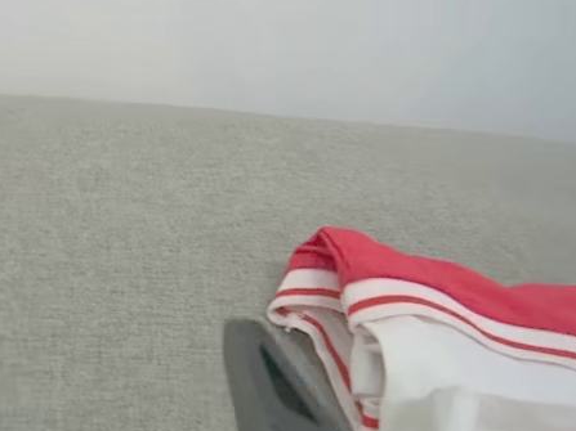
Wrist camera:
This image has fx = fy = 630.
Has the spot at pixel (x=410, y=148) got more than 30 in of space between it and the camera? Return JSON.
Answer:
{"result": false}
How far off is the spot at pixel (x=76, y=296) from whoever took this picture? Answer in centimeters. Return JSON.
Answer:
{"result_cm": 24.2}
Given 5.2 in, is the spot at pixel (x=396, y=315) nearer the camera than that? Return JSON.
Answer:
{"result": false}
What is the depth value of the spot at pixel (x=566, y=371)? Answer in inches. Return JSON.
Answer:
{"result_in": 8.6}
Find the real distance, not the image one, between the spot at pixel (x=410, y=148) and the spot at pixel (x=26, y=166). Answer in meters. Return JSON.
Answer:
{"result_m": 0.230}
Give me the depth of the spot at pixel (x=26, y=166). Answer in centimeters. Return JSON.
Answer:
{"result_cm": 32.0}
